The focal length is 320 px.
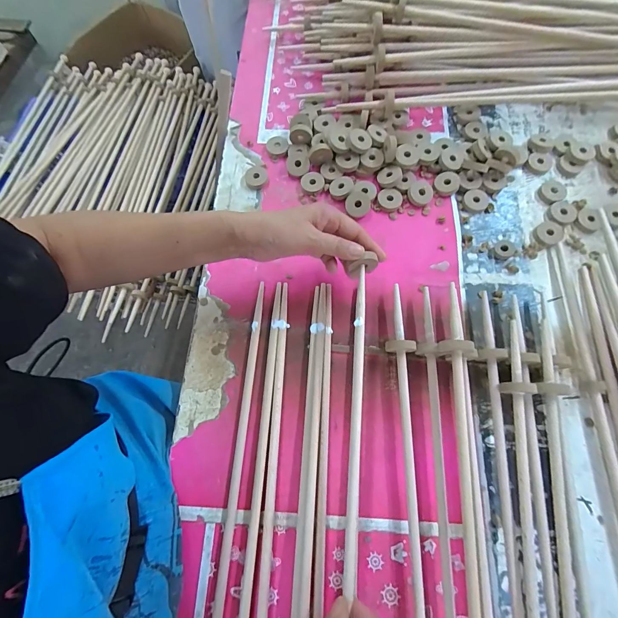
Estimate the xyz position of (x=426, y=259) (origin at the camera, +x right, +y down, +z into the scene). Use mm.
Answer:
(160, -67, 442)

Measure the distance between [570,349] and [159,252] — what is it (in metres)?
0.495

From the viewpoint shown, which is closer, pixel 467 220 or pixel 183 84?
pixel 467 220

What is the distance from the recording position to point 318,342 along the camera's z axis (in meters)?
0.401

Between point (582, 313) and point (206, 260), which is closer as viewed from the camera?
point (206, 260)

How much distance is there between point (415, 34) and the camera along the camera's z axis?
0.477 m

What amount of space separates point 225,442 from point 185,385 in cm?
8.4

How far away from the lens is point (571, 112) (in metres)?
0.509

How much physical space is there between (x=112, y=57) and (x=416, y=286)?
5.332ft

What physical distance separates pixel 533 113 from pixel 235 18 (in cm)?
65.7

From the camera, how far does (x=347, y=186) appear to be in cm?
46.1

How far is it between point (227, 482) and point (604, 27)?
2.742 feet

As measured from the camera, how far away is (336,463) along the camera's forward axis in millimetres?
372

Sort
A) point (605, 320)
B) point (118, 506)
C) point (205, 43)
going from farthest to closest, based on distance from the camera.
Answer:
point (205, 43) > point (605, 320) > point (118, 506)

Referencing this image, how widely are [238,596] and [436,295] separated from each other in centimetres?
40.5

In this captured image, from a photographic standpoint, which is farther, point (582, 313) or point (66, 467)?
point (582, 313)

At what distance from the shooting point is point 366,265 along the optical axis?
1.231 feet

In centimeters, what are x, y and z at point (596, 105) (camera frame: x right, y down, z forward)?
(44.9, -31.7, 50.6)

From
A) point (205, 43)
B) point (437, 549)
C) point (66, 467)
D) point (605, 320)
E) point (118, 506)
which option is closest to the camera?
point (66, 467)

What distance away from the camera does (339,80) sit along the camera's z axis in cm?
51.1

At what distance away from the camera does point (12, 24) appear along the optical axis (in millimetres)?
1457

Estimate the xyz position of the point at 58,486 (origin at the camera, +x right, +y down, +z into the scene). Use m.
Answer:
(-0.150, 0.106, 0.194)

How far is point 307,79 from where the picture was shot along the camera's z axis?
548mm
